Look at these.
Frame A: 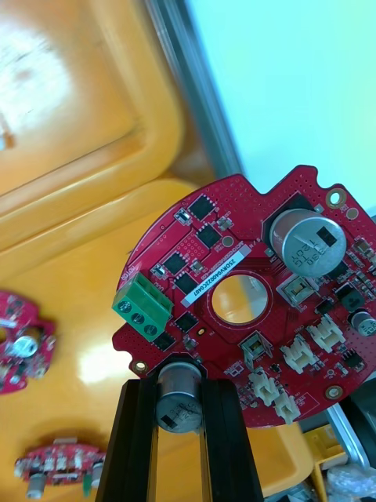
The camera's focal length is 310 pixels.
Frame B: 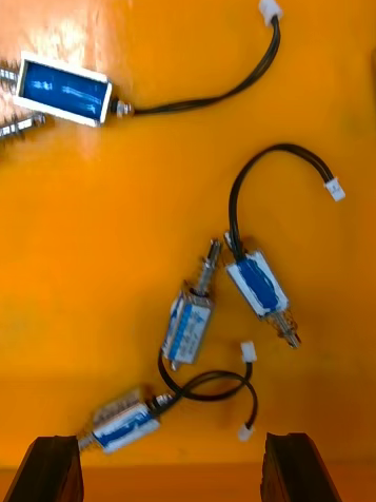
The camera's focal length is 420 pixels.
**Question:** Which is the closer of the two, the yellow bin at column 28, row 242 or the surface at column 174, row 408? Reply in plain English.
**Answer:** The yellow bin at column 28, row 242 is closer.

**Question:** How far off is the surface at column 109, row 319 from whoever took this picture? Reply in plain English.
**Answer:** About 17.5 cm from the camera.

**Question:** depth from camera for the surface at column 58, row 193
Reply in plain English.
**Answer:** I'd say 15.6 cm.

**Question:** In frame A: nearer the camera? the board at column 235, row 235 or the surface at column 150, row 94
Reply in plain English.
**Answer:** The board at column 235, row 235, I think.

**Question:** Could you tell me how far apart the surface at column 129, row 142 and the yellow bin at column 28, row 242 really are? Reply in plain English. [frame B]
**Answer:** Straight line: 5.6 cm.

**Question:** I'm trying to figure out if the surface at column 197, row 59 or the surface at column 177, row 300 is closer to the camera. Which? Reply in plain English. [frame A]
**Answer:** The surface at column 177, row 300 is closest.

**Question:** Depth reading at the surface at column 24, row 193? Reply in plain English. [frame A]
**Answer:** It's about 19.7 cm away.

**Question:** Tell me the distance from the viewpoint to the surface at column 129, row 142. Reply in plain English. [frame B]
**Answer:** 15.3 cm or so.

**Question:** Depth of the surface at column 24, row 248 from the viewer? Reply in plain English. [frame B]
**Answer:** 16.1 cm, roughly.

